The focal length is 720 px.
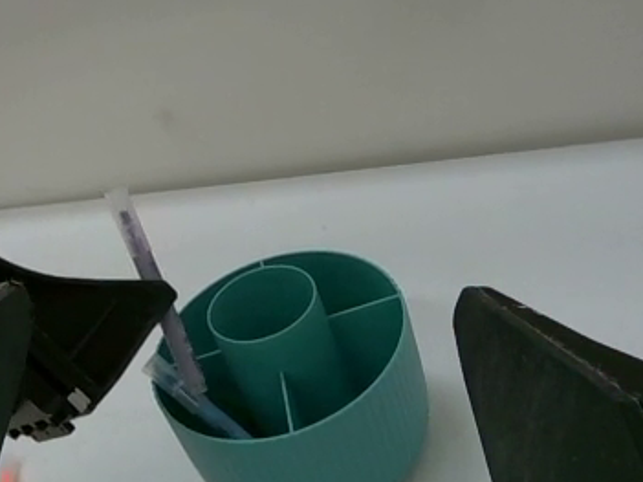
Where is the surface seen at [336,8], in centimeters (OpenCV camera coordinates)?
(1.2, -20.1, 61.7)

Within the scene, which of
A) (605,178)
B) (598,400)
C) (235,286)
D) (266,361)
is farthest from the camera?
(605,178)

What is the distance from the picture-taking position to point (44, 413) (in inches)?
11.96

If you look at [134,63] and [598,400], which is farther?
[134,63]

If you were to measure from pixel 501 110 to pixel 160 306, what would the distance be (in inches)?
15.55

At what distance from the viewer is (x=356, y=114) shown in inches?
26.71

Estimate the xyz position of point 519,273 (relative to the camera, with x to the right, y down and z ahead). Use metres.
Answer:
(0.139, 0.023, 0.536)

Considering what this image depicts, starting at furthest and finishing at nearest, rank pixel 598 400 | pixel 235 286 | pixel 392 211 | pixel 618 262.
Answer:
1. pixel 392 211
2. pixel 618 262
3. pixel 235 286
4. pixel 598 400

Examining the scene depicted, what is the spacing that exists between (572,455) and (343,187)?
1.954ft

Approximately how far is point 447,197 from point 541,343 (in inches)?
20.90

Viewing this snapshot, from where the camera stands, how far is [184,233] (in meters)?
0.70

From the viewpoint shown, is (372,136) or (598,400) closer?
(598,400)

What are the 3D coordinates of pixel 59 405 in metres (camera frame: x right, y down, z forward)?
(-0.113, 0.072, 0.305)

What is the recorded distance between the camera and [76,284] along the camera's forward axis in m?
0.34

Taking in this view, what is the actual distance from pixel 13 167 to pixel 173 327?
1.752 ft

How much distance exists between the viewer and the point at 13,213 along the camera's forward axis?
0.84 meters

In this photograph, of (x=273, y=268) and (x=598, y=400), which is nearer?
(x=598, y=400)

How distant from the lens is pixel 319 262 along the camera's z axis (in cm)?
46.0

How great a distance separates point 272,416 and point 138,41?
1.403 feet

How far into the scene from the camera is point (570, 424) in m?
0.10

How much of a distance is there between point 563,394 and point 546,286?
43.3 cm

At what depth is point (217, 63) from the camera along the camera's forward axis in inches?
26.59

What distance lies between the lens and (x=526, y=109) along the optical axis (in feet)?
2.10
